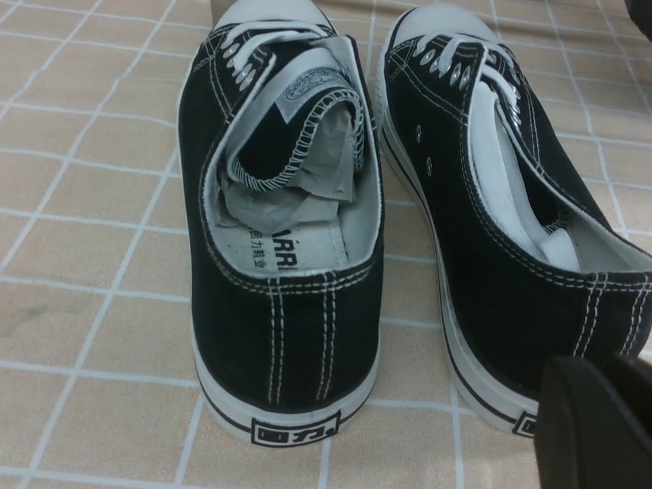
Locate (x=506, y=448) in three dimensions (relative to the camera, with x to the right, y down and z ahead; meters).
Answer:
(0.066, 0.075, 0.221)

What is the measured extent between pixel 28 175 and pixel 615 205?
299 millimetres

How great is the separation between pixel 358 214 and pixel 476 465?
4.03 inches

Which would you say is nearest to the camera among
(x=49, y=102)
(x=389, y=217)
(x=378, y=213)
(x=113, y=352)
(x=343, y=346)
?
(x=343, y=346)

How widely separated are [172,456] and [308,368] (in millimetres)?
67

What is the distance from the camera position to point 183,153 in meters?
0.268

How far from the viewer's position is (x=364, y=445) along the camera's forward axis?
219 mm

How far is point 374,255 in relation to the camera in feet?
0.607

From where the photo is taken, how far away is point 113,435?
21.6cm

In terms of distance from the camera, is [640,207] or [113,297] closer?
[113,297]

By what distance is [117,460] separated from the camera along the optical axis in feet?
0.688

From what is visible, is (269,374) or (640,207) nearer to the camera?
(269,374)

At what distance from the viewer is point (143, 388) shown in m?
0.229

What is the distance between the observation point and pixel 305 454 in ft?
0.707

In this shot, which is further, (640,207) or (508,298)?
(640,207)

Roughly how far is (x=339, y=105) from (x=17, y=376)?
0.499 ft

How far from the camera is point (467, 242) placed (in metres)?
0.217

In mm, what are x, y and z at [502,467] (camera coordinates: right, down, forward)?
(63, 80, 216)

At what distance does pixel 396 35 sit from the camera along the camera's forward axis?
0.345 m

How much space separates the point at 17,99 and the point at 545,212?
11.27 inches

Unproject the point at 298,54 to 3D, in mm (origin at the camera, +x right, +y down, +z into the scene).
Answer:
(-11, -78, 255)

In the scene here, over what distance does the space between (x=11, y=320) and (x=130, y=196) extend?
0.264 ft

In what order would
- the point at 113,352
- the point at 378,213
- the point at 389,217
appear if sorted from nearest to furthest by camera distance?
the point at 378,213
the point at 113,352
the point at 389,217
